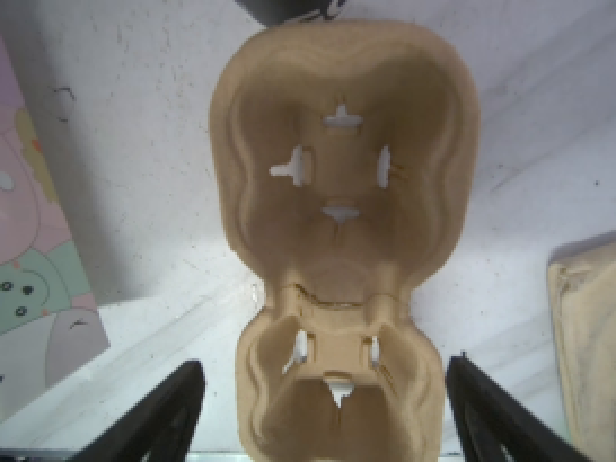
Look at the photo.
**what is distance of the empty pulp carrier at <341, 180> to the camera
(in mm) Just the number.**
150

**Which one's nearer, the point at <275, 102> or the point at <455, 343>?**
point at <275, 102>

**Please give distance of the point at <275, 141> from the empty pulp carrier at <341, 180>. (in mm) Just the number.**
43

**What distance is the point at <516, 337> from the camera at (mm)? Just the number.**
154

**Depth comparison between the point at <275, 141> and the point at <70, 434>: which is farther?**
point at <70, 434>

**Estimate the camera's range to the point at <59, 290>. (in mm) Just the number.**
159

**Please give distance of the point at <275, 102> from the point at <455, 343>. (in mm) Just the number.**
170

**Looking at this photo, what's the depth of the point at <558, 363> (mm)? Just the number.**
150

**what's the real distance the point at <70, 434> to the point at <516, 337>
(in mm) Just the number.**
375

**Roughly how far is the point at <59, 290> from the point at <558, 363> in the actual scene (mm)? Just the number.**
297

